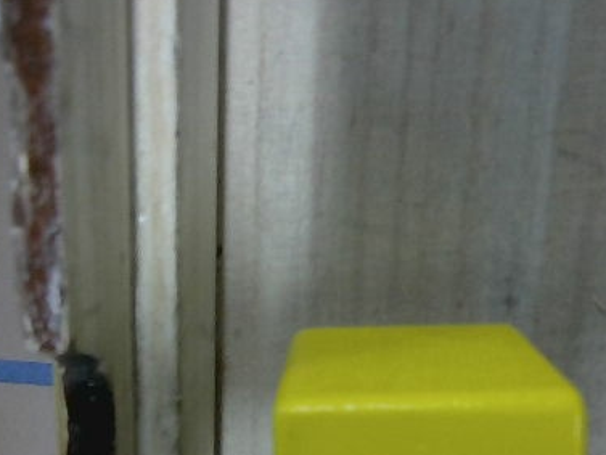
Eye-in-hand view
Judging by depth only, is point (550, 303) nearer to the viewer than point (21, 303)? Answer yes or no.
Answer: No.
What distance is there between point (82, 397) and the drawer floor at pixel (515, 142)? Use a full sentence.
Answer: Going straight from point (82, 397) to the drawer floor at pixel (515, 142) covers 10.9 cm.
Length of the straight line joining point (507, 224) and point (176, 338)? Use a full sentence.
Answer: The 3D distance between point (507, 224) and point (176, 338) comes to 8.0 cm.
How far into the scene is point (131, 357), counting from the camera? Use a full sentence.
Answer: From the viewpoint of this photo, point (131, 357) is 16.5 cm away.
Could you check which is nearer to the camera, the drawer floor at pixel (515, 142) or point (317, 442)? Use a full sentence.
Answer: Of the drawer floor at pixel (515, 142) and point (317, 442), the one in front from the camera's view is point (317, 442).
